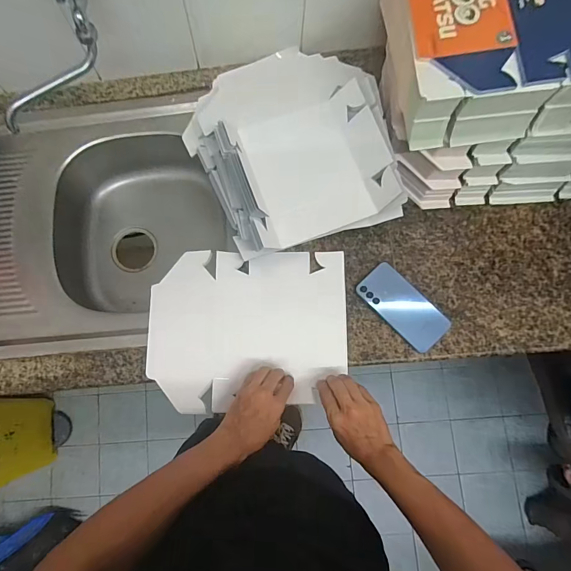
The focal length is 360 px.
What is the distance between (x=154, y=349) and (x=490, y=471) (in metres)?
1.36

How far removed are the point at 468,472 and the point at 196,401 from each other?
1.24 metres

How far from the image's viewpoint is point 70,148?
707 millimetres

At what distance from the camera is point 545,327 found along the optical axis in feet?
2.12

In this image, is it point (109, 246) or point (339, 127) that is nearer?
point (339, 127)

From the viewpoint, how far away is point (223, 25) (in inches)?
27.75

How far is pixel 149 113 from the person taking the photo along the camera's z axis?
2.477ft

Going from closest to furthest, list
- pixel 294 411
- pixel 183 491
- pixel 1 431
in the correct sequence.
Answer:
pixel 183 491 → pixel 1 431 → pixel 294 411

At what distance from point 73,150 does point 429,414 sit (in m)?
1.41

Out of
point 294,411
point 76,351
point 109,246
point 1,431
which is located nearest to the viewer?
point 76,351

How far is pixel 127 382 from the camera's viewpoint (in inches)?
23.31

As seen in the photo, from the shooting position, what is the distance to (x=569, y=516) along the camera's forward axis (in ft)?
3.82

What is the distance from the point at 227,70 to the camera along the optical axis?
76.8cm

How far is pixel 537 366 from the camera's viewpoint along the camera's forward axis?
1.00 metres

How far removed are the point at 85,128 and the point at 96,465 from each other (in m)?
1.21

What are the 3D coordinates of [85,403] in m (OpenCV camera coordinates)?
(-0.813, 0.480, 1.320)

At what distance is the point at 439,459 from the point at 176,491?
1.25 metres

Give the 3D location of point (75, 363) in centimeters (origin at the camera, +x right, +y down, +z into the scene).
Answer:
(-38.0, 14.2, 59.3)

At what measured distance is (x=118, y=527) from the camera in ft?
1.04

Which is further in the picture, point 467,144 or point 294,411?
point 294,411

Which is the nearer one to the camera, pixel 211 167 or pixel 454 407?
pixel 211 167

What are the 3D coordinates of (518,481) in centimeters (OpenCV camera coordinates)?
(84.6, 72.6, 133.1)

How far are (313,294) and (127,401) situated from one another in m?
1.10
